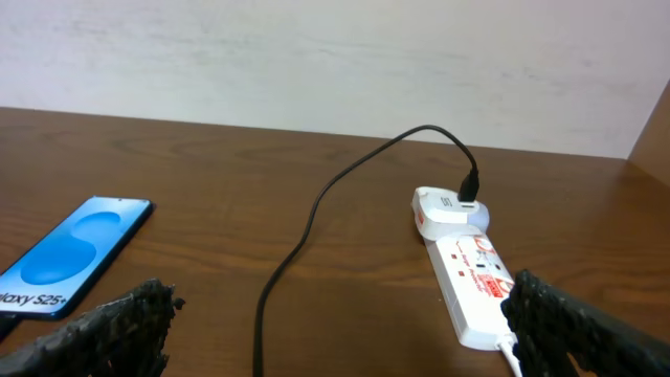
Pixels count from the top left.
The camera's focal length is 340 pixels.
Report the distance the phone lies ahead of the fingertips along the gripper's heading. 14.9 centimeters
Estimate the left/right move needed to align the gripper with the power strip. right by 12.4 centimeters
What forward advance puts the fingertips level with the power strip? 16.3 centimeters
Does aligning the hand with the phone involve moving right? no
